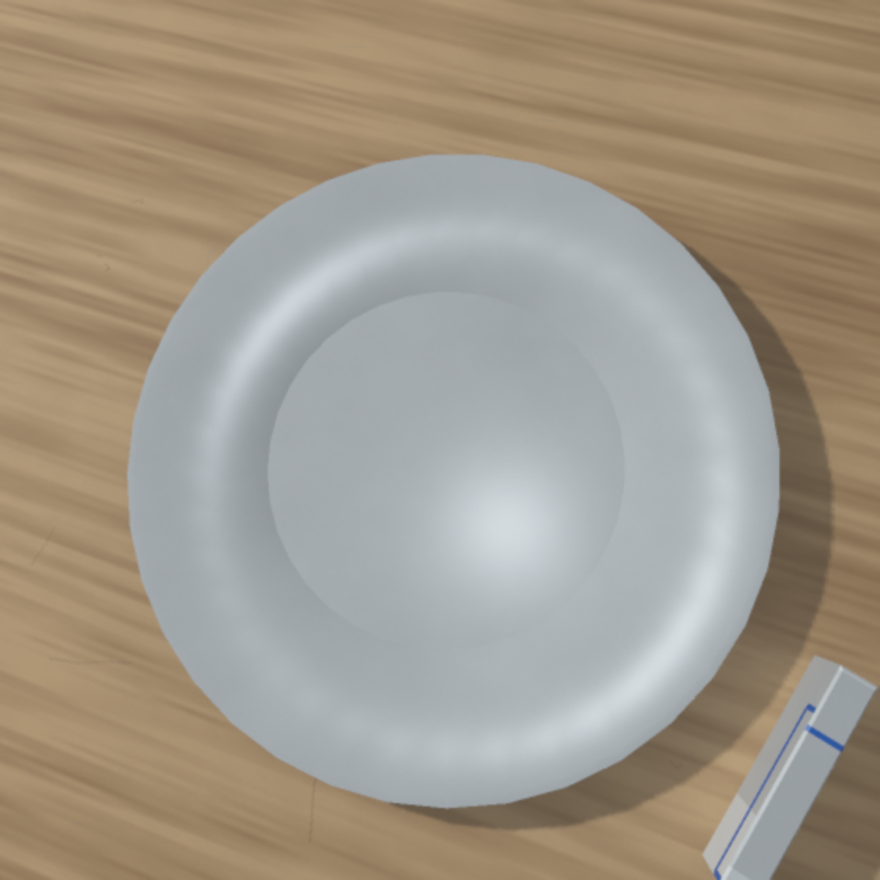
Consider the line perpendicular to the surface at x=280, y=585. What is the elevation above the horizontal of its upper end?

About 69 degrees

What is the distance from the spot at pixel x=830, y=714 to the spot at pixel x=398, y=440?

About 15.5 centimetres

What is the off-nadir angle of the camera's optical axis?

About 10 degrees

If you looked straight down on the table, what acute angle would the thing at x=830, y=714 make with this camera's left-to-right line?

About 59 degrees

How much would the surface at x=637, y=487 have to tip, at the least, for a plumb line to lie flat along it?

About 70 degrees

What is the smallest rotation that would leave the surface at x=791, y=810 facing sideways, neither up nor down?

About 90 degrees

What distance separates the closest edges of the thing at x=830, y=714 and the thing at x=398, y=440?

About 2.6 centimetres

